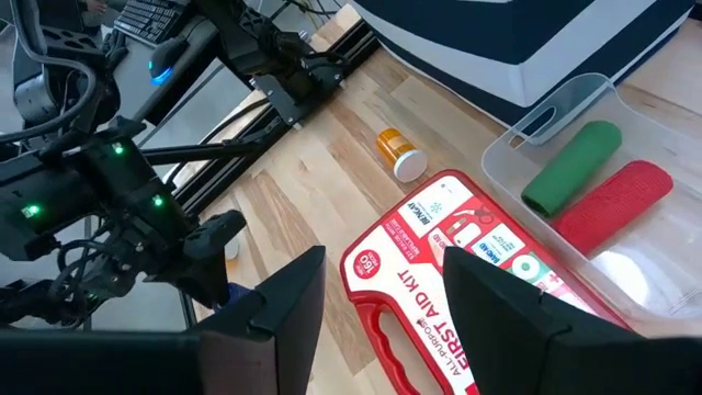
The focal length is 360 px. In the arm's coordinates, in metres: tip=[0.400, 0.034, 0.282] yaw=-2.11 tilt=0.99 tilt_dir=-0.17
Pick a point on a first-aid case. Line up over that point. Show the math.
First-aid case: at (412, 279)
Where the gripper would land: (514, 361)
Offset right in the image ≈ -0.062 m
Offset up in the image ≈ 0.063 m
Image right, in the arm's axes = (cos(yaw), sin(yaw)) = (cos(-2.11), sin(-2.11)) = (-0.513, -0.858)
Image up, in the arm's axes = (-sin(yaw), cos(yaw)) = (0.858, -0.513)
Move = offset right × image right + offset up × image up = -0.062 × (-0.513, -0.858) + 0.063 × (0.858, -0.513) = (0.086, 0.021) m
Target = tip + move = (0.400, 0.034) + (0.086, 0.021) = (0.486, 0.055) m
Distance to move = √(0.086² + 0.021²) = 0.089 m
Lined up already (within 0.02 m)? 0.089 ≥ 0.02, so no
